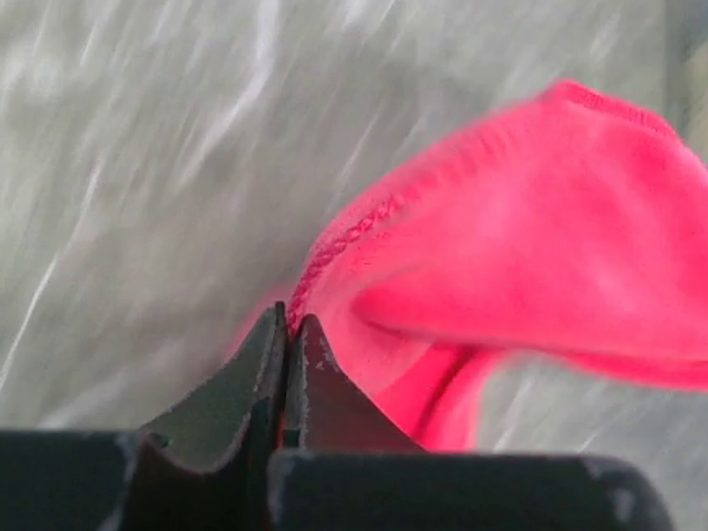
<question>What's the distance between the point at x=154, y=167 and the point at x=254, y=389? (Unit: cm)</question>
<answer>The distance is about 22.3 centimeters.</answer>
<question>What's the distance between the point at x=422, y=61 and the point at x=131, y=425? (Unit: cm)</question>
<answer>The distance is about 25.9 centimeters.</answer>
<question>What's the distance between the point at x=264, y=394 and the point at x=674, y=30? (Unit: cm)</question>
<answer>The distance is about 54.7 centimeters.</answer>
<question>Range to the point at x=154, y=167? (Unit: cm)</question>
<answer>Somewhere near 29.5 centimeters.</answer>
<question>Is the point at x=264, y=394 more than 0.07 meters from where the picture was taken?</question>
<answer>Yes</answer>
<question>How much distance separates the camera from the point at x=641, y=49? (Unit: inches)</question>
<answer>The camera is 19.6 inches from the point at x=641, y=49.</answer>
